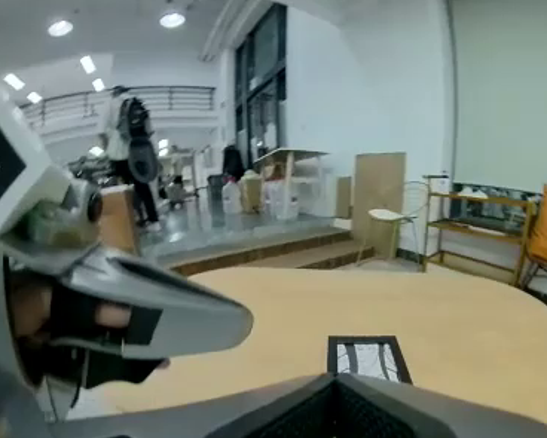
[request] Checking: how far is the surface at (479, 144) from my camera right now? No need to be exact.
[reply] 128 centimeters
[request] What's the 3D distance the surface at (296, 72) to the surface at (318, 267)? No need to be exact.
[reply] 293 centimeters
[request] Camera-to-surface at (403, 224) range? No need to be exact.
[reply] 183 centimeters
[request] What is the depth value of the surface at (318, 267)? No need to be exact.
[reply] 170 centimeters
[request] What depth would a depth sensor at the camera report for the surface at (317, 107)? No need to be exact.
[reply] 280 centimeters
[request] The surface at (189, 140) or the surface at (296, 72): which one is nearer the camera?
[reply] The surface at (296, 72)
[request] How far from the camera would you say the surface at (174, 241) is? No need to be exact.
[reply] 196 centimeters
